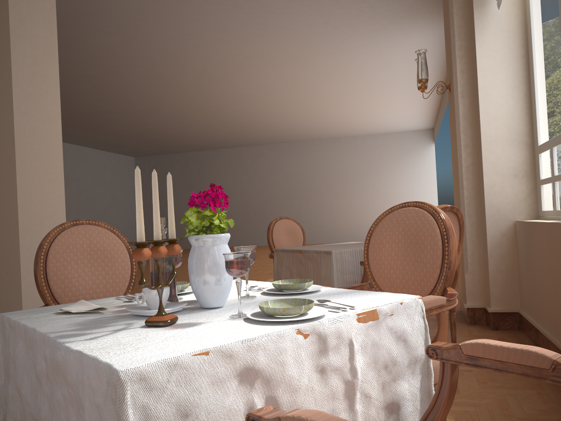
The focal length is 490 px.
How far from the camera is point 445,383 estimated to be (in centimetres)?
100

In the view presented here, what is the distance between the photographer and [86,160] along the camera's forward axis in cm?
1768

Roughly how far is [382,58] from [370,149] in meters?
8.74

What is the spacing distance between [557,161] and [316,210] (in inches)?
620

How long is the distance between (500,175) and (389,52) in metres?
6.37

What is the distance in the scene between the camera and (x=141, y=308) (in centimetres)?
113

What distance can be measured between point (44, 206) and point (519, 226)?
4364mm

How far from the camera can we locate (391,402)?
42.7 inches

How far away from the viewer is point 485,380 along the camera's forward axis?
253cm

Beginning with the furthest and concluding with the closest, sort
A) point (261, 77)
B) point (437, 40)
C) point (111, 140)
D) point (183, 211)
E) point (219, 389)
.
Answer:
point (183, 211)
point (111, 140)
point (261, 77)
point (437, 40)
point (219, 389)

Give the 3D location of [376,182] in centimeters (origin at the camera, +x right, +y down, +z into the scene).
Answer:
(357, -127, 1814)

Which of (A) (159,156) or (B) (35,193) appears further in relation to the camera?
(A) (159,156)

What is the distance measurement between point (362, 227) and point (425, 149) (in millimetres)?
3630

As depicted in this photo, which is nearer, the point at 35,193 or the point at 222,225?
the point at 222,225

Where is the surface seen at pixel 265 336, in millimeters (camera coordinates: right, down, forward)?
(-26, 214, 864)

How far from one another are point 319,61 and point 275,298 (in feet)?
29.2

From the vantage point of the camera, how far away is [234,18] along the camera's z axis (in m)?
7.35

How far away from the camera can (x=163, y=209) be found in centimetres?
2041

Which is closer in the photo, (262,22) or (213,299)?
(213,299)

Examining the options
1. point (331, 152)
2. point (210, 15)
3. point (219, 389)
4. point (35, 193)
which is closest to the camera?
point (219, 389)

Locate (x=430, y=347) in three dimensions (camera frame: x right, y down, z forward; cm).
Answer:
(31, 27, 102)

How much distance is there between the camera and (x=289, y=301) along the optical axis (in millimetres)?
1073

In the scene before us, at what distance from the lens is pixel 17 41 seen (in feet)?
15.5
